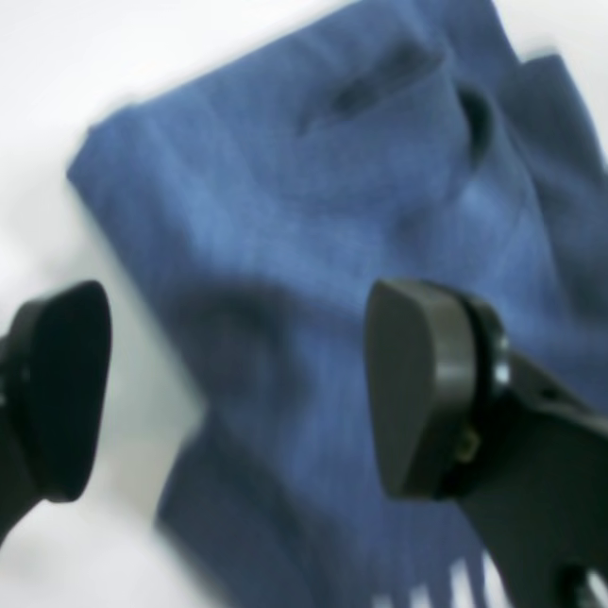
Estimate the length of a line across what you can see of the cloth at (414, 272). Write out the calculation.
True size ~ 22.9 cm
Edge pixels: (167, 482), (591, 123)
Size in the image = sqrt((591 - 167)**2 + (482 - 123)**2) = 556 px
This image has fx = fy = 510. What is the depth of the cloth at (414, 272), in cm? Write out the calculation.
Distance = focal length * true size / size in the image = 510 * 22.9 / 556 = 21.0 cm
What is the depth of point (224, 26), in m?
0.232
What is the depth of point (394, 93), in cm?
21.9
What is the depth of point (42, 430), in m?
0.081
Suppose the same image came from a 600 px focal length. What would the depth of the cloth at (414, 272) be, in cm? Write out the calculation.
Distance = focal length * true size / size in the image = 600 * 22.9 / 556 = 24.7 cm
